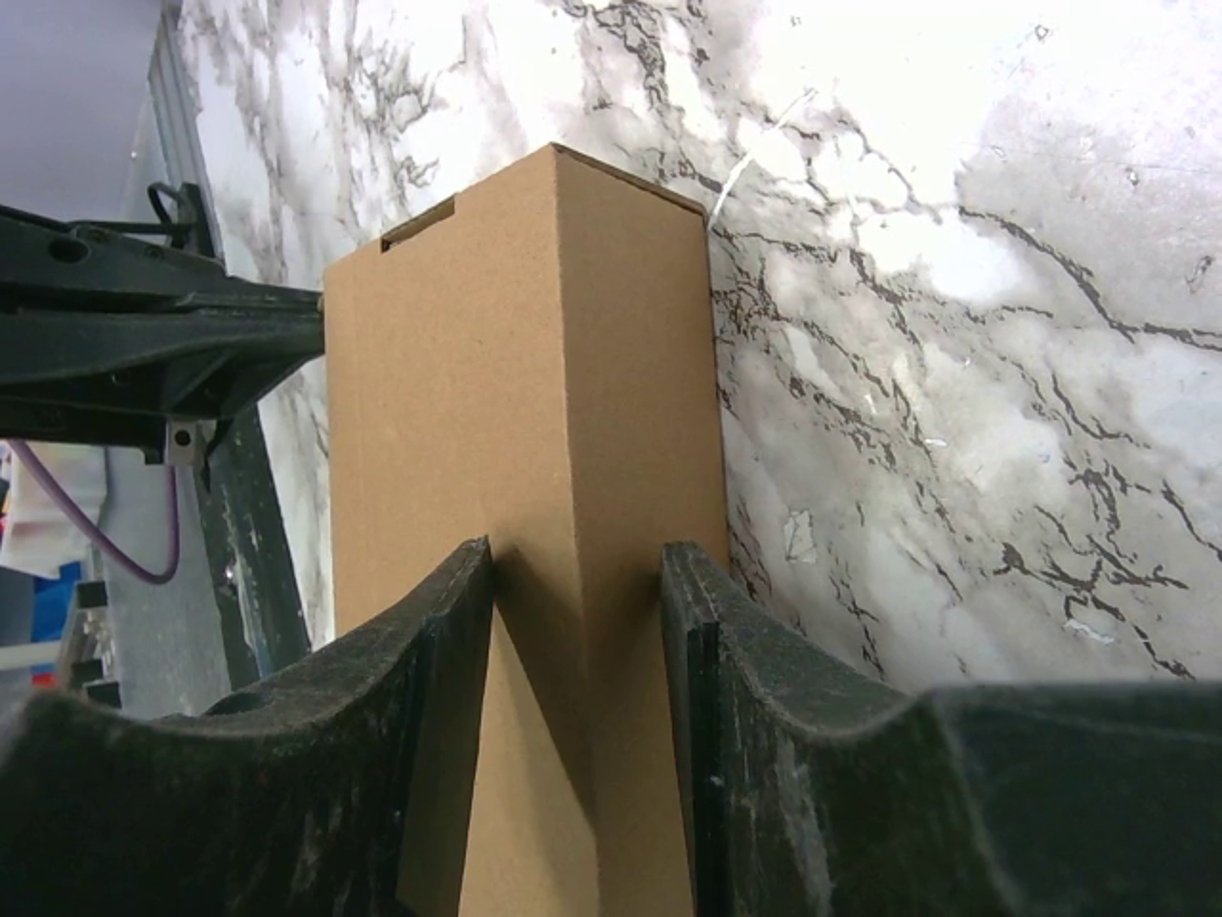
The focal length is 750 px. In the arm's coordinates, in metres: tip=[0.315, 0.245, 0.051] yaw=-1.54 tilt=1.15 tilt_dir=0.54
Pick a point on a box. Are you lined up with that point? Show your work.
Box: pixel (524, 381)
Going straight down, the gripper lands at: (580, 554)
Offset right in the picture ~ -0.002 m
Offset up in the picture ~ 0.034 m
Picture right, in the arm's axes = (cos(yaw), sin(yaw)) = (cos(-1.54), sin(-1.54)) = (0.031, -1.000)
Picture up, in the arm's axes = (-sin(yaw), cos(yaw)) = (1.000, 0.031)
Move = offset right * picture right + offset up * picture up = -0.002 * (0.031, -1.000) + 0.034 * (1.000, 0.031) = (0.034, 0.003) m
Goal = tip + move = (0.315, 0.245) + (0.034, 0.003) = (0.349, 0.248) m
Length of the move = sqrt(0.034**2 + 0.003**2) = 0.034 m
Lined up (within 0.02 m)? 0.034 >= 0.02, so no
